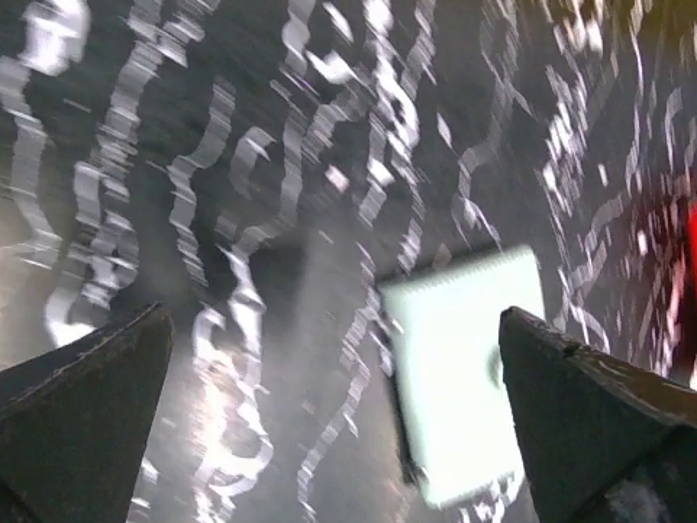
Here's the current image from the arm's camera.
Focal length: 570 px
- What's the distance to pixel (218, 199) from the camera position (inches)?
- 9.0 inches
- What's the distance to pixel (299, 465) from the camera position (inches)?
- 9.9 inches
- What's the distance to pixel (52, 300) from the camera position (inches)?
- 8.2 inches
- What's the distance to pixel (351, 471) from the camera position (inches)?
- 10.3 inches
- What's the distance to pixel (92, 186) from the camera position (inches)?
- 8.3 inches
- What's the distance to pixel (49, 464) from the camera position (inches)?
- 3.5 inches
